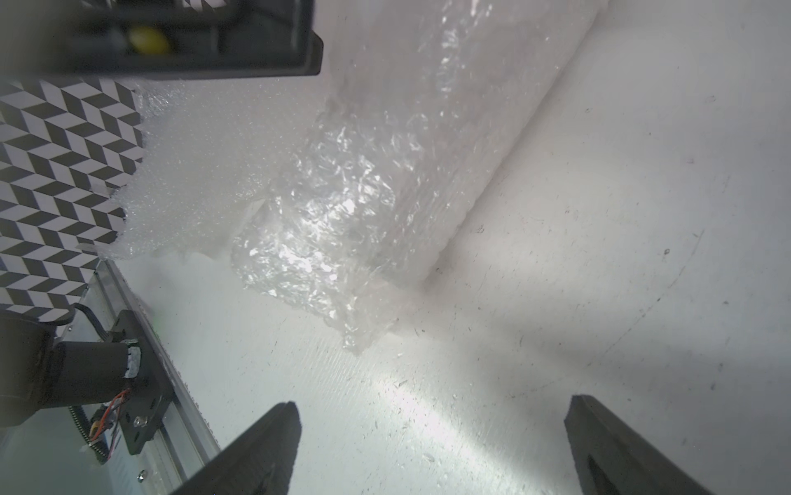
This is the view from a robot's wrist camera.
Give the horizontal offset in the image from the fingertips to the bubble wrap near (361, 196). Left by 1 in
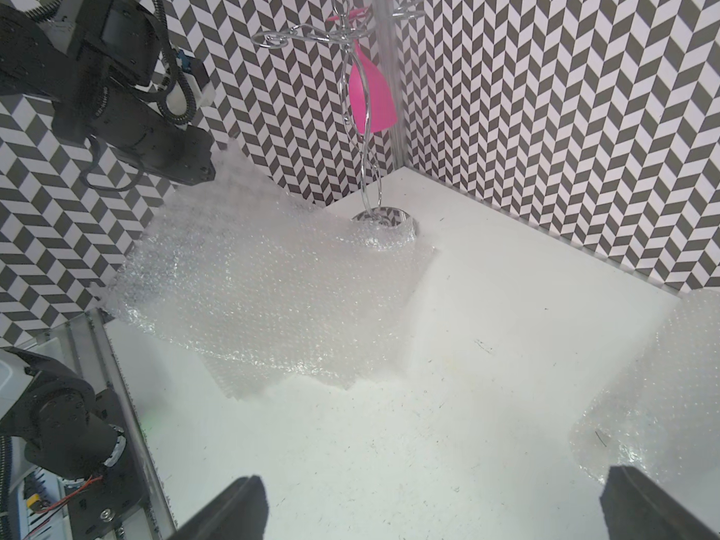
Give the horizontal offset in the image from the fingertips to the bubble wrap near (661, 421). Right by 11 in
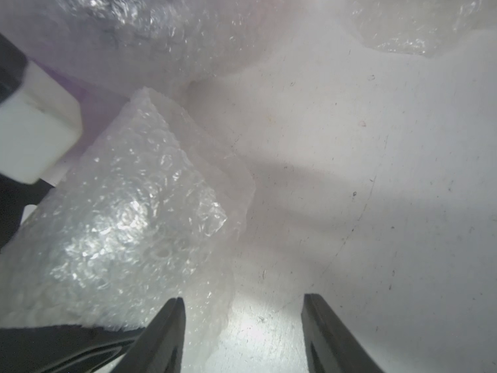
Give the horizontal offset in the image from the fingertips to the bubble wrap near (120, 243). Left by 2 in
